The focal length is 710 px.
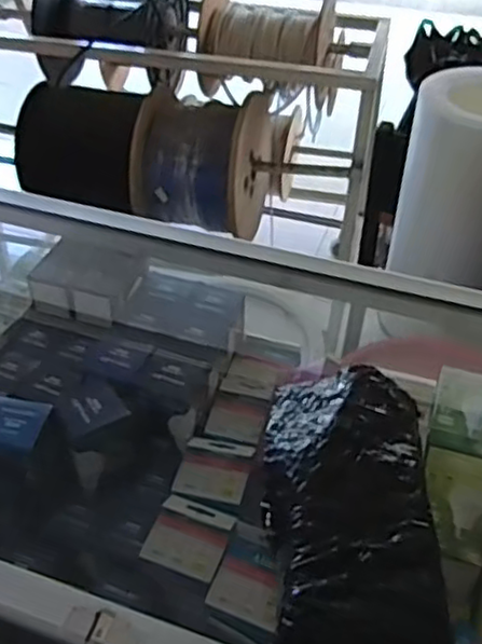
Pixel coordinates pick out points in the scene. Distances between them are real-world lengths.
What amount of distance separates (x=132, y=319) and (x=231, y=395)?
12.0 centimetres

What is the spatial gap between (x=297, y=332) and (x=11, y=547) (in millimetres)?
604

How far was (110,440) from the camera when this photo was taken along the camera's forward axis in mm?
608

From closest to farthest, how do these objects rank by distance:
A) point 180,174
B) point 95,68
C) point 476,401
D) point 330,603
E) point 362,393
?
point 330,603 < point 362,393 < point 476,401 < point 180,174 < point 95,68

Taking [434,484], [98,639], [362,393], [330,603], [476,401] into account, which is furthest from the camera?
[476,401]

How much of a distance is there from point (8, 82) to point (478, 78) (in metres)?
1.201

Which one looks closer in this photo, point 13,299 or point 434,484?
point 434,484

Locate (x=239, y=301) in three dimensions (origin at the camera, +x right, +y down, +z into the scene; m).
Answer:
(-0.001, -0.020, 0.713)

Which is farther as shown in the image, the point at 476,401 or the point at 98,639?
the point at 476,401

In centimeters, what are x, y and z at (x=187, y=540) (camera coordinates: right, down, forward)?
(-4.3, 17.6, 57.1)

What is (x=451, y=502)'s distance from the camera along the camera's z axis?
56.4 centimetres

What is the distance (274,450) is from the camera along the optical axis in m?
0.417

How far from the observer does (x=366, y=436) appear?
1.356 ft

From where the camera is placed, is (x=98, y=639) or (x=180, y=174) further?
(x=180, y=174)

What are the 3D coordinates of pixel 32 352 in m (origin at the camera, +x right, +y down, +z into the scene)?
(-0.198, 0.029, 0.673)

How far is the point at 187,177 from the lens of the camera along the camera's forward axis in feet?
5.247

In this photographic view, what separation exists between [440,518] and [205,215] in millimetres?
1180

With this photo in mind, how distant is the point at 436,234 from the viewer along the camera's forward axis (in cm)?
115.9

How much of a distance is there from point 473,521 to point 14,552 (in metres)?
0.381

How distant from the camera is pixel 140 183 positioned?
1.632m

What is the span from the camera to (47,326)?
2.282 feet

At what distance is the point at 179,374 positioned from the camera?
632 mm

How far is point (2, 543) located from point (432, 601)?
15.75 inches
